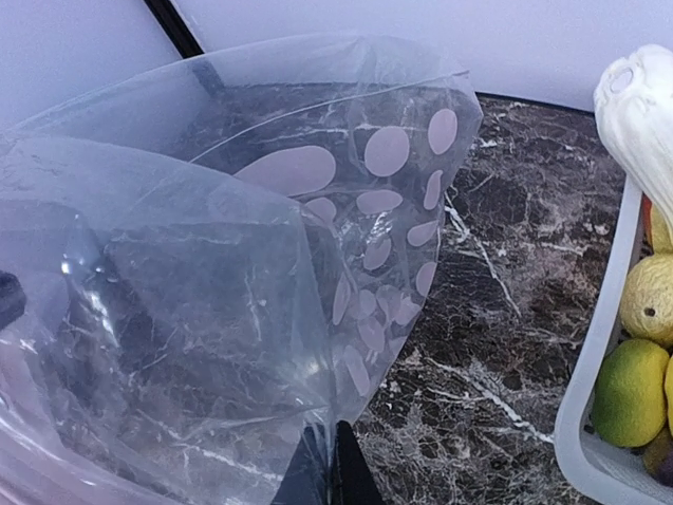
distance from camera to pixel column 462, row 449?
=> About 239 mm
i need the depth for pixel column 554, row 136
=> About 354 mm
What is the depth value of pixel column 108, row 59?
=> About 472 mm
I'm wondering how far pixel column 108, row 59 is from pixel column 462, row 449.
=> About 722 mm
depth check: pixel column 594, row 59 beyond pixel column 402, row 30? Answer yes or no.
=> No
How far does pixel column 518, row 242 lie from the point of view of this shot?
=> About 309 mm
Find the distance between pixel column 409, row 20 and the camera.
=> About 403 mm
